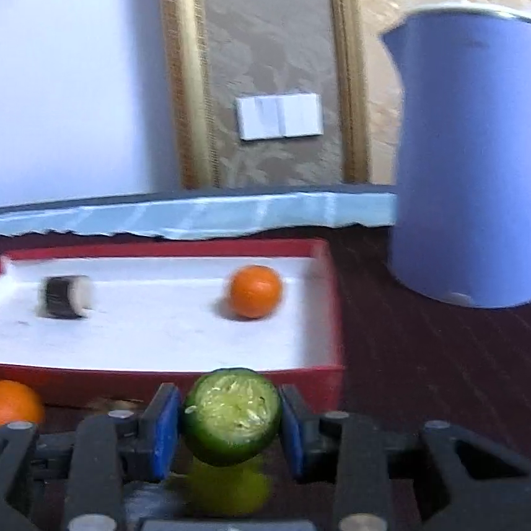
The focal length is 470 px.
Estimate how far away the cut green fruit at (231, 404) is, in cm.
13.6
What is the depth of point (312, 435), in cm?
9.9
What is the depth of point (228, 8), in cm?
83.5
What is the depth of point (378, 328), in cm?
31.1
